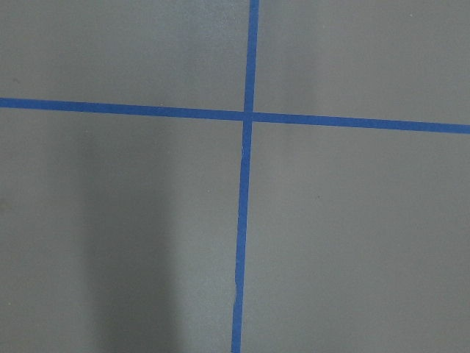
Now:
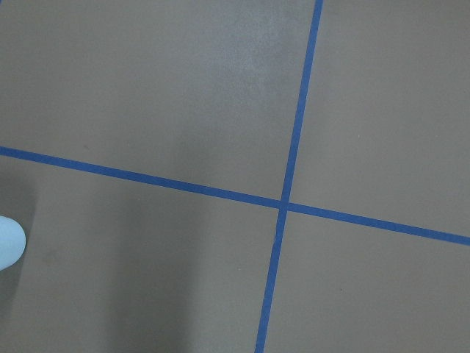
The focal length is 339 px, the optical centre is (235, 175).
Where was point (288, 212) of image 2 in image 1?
[254, 123]
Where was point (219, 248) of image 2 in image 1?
[184, 171]
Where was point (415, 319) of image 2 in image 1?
[397, 216]
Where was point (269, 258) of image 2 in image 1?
[238, 175]
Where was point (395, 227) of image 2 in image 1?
[370, 124]
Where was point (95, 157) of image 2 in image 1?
[30, 90]
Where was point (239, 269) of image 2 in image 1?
[208, 190]
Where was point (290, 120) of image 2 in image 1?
[243, 19]
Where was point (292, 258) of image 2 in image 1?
[263, 171]
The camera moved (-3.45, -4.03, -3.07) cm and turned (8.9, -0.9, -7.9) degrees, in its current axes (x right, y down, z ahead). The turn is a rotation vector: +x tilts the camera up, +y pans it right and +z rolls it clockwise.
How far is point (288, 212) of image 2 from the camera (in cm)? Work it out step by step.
Same point in image 1: (254, 123)
Lens distortion: small
Corrected for the turn = (254, 123) rotated by (-8.9, 0.9, 7.9) degrees = (262, 179)
Parallax in y = 179 - 212 = -33 px
Pixels from centre = 179 - 175 = 4 px
Depth = (focal length × move down - pixels from centre × move ahead) / parallax = (339 × (-4.03) - 4 × (-3.07)) / (-33) = (-1366.17 - (-12.28)) / (-33) = -1353.89 / (-33) = 41.0 cm
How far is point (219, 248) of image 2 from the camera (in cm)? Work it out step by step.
Same point in image 1: (184, 171)
Lens distortion: small
Corrected for the turn = (184, 171) rotated by (-8.9, 0.9, 7.9) degrees = (186, 217)
Parallax in x = 186 - 219 = -33 px
Pixels from centre = 186 - 235 = -49 px
Depth = (focal length × move right - pixels from centre × move ahead) / parallax = (339 × (-3.45) - (-49) × (-3.07)) / (-33) = (-1169.55 - 150.43) / (-33) = -1319.98 / (-33) = 40.0 cm
